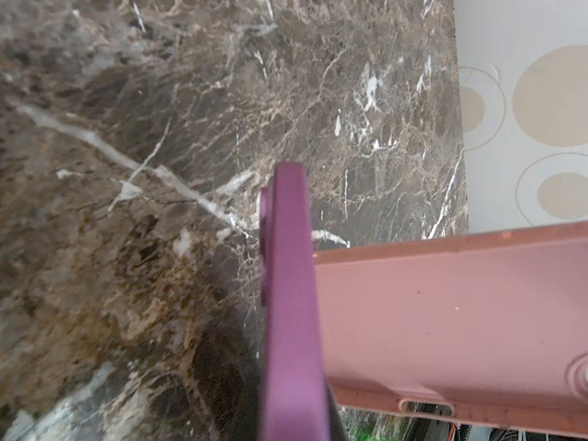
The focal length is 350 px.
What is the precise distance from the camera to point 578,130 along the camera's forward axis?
40.1 cm

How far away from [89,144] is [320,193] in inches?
4.60

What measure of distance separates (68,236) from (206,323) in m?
0.059

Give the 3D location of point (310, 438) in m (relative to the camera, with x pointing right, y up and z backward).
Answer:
(0.002, -0.030, -0.054)

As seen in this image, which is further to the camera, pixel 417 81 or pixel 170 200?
pixel 417 81

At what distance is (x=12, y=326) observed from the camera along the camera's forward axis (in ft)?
0.288

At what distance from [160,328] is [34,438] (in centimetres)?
4.0

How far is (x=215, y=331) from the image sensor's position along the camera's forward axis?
0.456ft

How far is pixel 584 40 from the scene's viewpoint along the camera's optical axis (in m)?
0.363

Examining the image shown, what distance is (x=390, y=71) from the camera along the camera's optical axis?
0.245m

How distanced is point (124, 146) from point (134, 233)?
0.025 metres

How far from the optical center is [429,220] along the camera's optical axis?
0.326 metres

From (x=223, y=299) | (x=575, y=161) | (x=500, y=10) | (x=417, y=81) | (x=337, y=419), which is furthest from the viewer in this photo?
(x=575, y=161)

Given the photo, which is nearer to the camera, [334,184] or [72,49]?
[72,49]

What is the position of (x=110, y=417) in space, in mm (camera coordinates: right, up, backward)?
(-56, -55, -109)

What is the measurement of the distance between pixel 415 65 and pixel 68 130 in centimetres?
26.5

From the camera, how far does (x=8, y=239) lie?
0.085 m

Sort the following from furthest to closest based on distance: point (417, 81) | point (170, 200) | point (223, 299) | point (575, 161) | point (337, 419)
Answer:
point (575, 161)
point (417, 81)
point (223, 299)
point (170, 200)
point (337, 419)

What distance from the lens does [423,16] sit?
287mm

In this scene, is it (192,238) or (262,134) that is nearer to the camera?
(192,238)

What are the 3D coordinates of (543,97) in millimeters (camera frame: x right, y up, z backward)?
(286, 133, -405)

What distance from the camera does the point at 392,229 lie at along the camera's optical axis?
26.4 cm

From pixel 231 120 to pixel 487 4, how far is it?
1.332 feet
